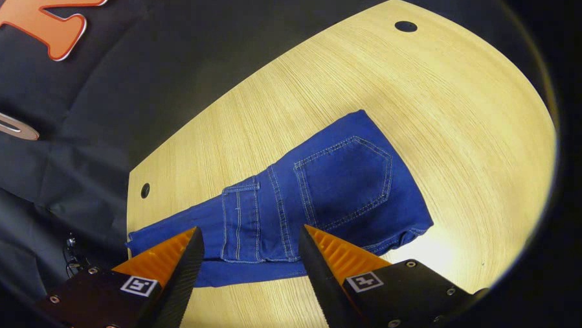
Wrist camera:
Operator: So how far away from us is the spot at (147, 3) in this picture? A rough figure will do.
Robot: 17cm
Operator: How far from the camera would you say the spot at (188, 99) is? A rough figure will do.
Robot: 44cm
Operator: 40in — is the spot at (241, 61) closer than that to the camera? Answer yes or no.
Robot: Yes
